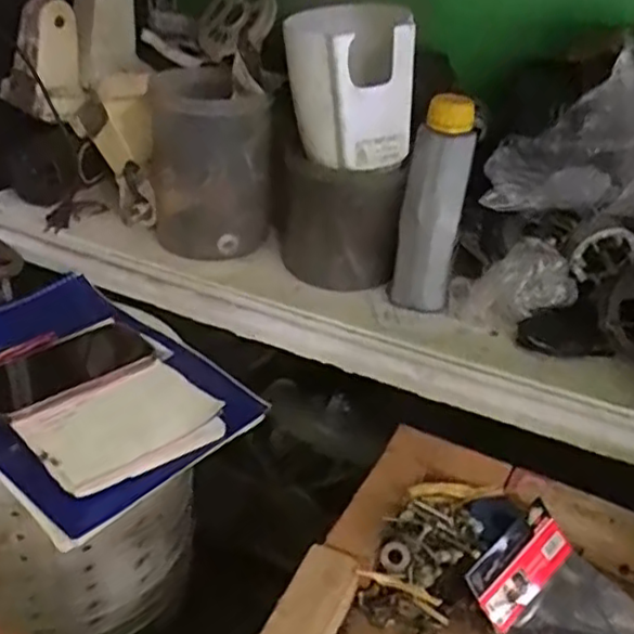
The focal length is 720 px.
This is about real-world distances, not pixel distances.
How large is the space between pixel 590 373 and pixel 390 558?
27.7 centimetres

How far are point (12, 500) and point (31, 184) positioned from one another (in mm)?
404

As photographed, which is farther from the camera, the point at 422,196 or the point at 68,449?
the point at 422,196

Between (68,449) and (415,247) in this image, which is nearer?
(68,449)

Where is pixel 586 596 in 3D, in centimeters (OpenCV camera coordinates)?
(20.6, 21.3, 55.0)

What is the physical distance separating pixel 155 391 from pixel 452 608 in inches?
12.58

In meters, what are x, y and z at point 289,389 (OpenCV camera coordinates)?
(-0.034, 0.091, 0.909)

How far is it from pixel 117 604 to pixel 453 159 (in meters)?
0.559

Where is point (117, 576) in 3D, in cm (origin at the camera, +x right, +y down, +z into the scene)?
(-19.9, 25.8, 72.3)

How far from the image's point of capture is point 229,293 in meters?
0.738

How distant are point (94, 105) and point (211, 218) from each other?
0.714 ft

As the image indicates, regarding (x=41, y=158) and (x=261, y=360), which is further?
(x=261, y=360)

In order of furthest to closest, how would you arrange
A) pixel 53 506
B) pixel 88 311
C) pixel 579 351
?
pixel 88 311 → pixel 579 351 → pixel 53 506

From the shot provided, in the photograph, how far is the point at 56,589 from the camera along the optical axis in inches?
27.12

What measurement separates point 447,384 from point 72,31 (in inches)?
25.05

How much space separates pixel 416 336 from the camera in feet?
2.283

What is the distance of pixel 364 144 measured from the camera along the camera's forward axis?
678mm

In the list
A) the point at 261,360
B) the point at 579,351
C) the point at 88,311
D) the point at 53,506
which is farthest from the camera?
the point at 261,360

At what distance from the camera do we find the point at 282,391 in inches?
36.08

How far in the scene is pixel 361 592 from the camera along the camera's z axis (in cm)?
55.0

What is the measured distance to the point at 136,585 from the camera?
0.748 metres

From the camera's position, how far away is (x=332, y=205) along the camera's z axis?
2.332ft

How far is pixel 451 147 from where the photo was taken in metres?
0.686
